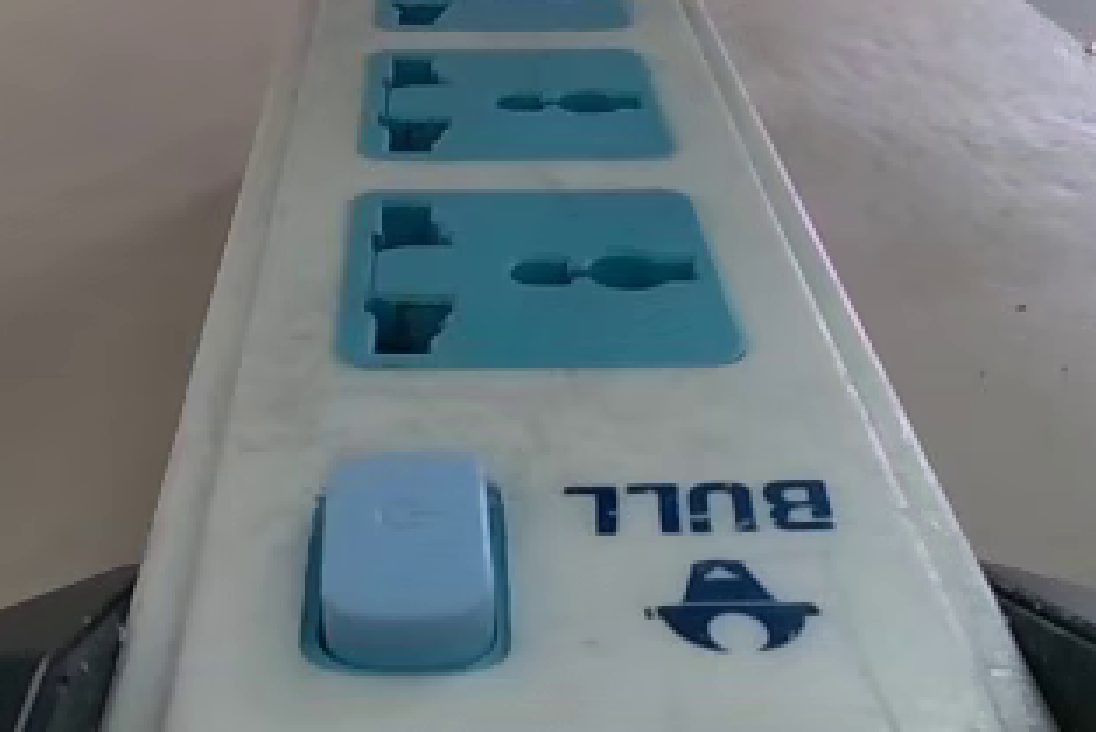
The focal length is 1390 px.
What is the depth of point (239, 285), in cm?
12.3
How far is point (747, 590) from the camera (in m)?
0.09
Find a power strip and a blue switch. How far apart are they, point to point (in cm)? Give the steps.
Power strip: pixel (576, 691), depth ≈ 8.1 cm
Blue switch: pixel (404, 534), depth ≈ 8.6 cm
Gap across the image ≈ 1.4 cm
Depth gap = 8.6 - 8.1 = 0.5 cm
Total distance = √(gap across the image² + depth gap²) = √(1.4² + 0.5²) = 1.5 cm
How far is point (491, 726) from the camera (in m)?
0.08
